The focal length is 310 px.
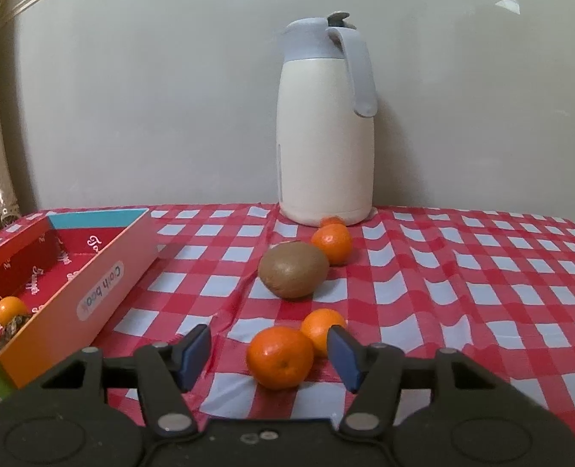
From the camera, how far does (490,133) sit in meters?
0.447

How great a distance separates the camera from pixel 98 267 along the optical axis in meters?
0.226

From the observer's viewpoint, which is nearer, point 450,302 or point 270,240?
point 450,302

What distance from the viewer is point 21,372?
5.18 inches

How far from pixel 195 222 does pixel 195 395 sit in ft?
0.990

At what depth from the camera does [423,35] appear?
40.5cm

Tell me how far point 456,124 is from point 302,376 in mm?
475

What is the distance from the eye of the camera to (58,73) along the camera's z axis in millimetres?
487

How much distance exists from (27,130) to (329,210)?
722 mm

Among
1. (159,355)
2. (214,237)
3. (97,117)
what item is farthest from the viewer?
(97,117)

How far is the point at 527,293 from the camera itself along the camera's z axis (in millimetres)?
250

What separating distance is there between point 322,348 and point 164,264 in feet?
0.713

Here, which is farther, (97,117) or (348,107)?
(97,117)

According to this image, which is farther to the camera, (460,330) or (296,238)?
(296,238)

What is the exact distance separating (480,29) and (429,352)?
0.522m

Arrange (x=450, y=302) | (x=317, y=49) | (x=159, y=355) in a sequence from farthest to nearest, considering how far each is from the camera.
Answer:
(x=317, y=49)
(x=450, y=302)
(x=159, y=355)

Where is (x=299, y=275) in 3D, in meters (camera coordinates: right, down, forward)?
(0.009, 0.033, 0.251)

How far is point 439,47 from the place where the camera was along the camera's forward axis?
16.06 inches

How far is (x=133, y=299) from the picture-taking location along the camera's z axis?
269 mm

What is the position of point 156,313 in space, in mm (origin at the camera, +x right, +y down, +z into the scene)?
(-112, 67, 251)

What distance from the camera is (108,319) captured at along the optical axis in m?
0.237

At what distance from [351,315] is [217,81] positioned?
0.431 m

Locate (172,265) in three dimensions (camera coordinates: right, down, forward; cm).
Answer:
(-12.5, 3.4, 32.9)
